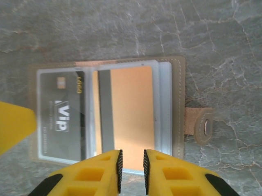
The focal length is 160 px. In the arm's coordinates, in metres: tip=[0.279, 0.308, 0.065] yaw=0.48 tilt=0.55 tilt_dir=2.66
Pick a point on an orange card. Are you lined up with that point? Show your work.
Orange card: at (131, 114)
Where the gripper would land: (148, 139)
Error right in the picture ~ -0.014 m
Error up in the picture ~ 0.020 m
Picture right, in the arm's axes = (cos(yaw), sin(yaw)) = (cos(0.48), sin(0.48)) = (0.887, 0.462)
Picture up, in the arm's axes = (-sin(yaw), cos(yaw)) = (-0.462, 0.887)
Move = error right * picture right + error up * picture up = -0.014 * (0.887, 0.462) + 0.020 * (-0.462, 0.887) = (-0.022, 0.011) m
Goal = tip + move = (0.279, 0.308) + (-0.022, 0.011) = (0.257, 0.319) m
Length of the move = sqrt((-0.022)**2 + 0.011**2) = 0.025 m
Lined up (within 0.02 m)? 0.025 >= 0.02, so no
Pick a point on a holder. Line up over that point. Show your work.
Holder: at (179, 102)
Where the gripper would land: (148, 139)
Error right in the picture ~ 0.023 m
Error up in the picture ~ 0.030 m
Picture right, in the arm's axes = (cos(yaw), sin(yaw)) = (cos(0.48), sin(0.48)) = (0.887, 0.462)
Picture up, in the arm's axes = (-sin(yaw), cos(yaw)) = (-0.462, 0.887)
Move = error right * picture right + error up * picture up = 0.023 * (0.887, 0.462) + 0.030 * (-0.462, 0.887) = (0.007, 0.037) m
Goal = tip + move = (0.279, 0.308) + (0.007, 0.037) = (0.286, 0.345) m
Length of the move = sqrt(0.007**2 + 0.037**2) = 0.038 m
Lined up to begin with (within 0.02 m)? 0.038 >= 0.02, so no
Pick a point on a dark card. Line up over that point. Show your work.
Dark card: at (62, 118)
Where the gripper would land: (148, 139)
Error right in the picture ~ -0.085 m
Error up in the picture ~ 0.014 m
Picture right, in the arm's axes = (cos(yaw), sin(yaw)) = (cos(0.48), sin(0.48)) = (0.887, 0.462)
Picture up, in the arm's axes = (-sin(yaw), cos(yaw)) = (-0.462, 0.887)
Move = error right * picture right + error up * picture up = -0.085 * (0.887, 0.462) + 0.014 * (-0.462, 0.887) = (-0.082, -0.027) m
Goal = tip + move = (0.279, 0.308) + (-0.082, -0.027) = (0.197, 0.281) m
Length of the move = sqrt((-0.082)**2 + (-0.027)**2) = 0.086 m
Lined up to begin with (within 0.02 m)? 0.086 >= 0.02, so no
